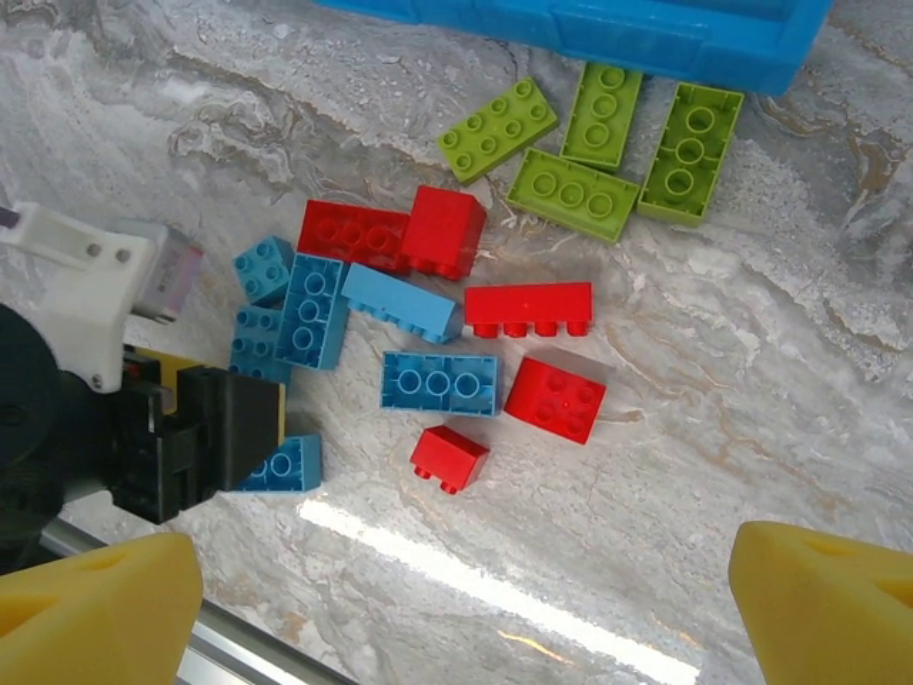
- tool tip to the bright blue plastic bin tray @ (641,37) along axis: 222 mm.
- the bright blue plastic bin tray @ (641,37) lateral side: Right.
